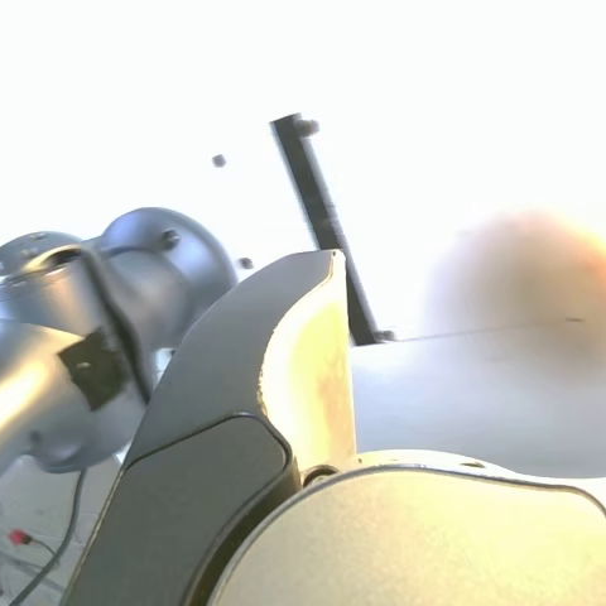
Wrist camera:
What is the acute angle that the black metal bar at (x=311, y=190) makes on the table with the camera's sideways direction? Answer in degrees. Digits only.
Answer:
67
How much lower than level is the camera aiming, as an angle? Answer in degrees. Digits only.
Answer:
55
